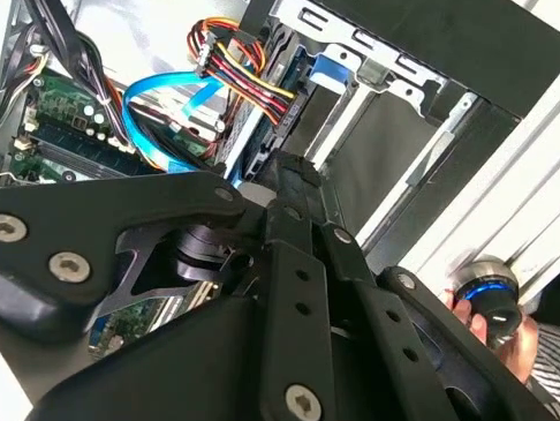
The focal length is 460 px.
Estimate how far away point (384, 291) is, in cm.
10.4
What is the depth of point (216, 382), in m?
0.069
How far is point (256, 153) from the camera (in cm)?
23.6
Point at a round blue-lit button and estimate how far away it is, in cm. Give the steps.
Position in the image: (484, 286)
Edge pixels: (469, 265), (515, 330)
Size in pixels = √((515 − 469)² + (330 − 265)²) = 80 px
Physical size ≈ 7.5 cm
Distance = focal length × physical size ÷ size in pixels = 460 × 7.5 ÷ 80 = 43.1 cm
